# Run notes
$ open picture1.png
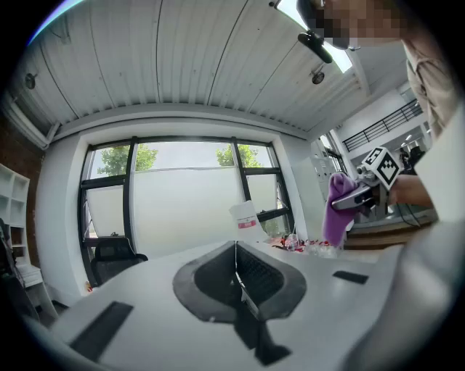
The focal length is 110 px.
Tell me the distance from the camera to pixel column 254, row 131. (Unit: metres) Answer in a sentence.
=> The camera is 1.95 m from pixel column 254, row 131.
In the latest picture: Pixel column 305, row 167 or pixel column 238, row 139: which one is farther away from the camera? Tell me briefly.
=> Pixel column 238, row 139, I'd say.
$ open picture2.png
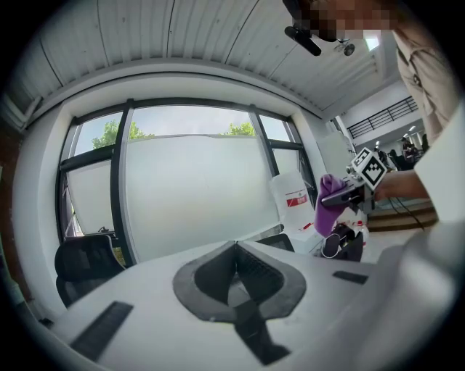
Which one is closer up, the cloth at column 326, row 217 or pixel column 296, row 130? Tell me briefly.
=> The cloth at column 326, row 217, it seems.
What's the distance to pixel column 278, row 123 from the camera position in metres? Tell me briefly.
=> Depth: 1.88 m.
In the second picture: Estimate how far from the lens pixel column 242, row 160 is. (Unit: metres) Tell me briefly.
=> Somewhere near 1.32 m.
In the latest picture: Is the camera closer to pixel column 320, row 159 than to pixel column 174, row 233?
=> Nope
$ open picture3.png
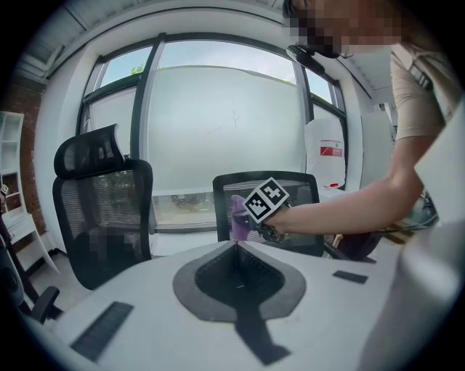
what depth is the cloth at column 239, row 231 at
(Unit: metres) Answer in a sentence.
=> It's 0.38 m away.
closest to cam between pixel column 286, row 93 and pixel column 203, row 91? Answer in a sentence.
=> That's pixel column 203, row 91.
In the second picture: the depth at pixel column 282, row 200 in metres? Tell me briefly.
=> 0.79 m.
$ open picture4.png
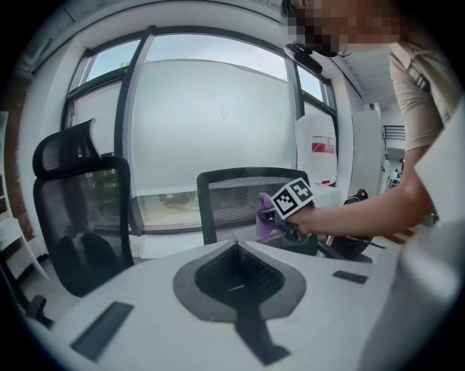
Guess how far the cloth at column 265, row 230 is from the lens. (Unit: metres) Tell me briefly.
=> Around 0.38 m.
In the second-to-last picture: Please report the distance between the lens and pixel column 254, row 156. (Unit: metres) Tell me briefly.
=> Close to 1.02 m.
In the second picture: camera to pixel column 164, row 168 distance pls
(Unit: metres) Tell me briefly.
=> Depth: 0.98 m.
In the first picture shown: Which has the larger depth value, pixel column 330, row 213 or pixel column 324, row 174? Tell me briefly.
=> Looks like pixel column 324, row 174.
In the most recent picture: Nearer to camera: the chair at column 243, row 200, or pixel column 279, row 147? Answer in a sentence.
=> The chair at column 243, row 200 is the nearer one.
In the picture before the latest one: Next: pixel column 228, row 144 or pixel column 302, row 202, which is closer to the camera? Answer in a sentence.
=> Pretty sure it's pixel column 302, row 202.
